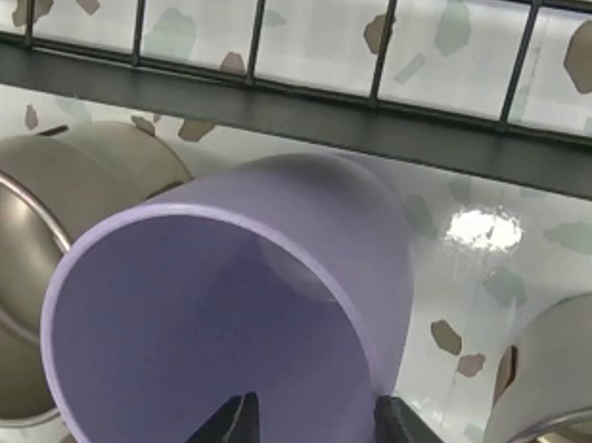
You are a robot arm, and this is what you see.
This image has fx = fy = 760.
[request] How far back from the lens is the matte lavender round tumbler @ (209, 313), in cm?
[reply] 21.4 cm.
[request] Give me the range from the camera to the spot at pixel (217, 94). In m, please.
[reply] 0.207 m.
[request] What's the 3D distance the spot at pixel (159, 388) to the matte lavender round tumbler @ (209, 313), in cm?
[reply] 3.2 cm.
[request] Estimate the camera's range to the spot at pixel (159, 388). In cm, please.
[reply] 18.8 cm.
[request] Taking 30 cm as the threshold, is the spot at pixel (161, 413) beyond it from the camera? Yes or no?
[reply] No.
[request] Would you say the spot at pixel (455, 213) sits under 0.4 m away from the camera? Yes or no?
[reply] Yes.
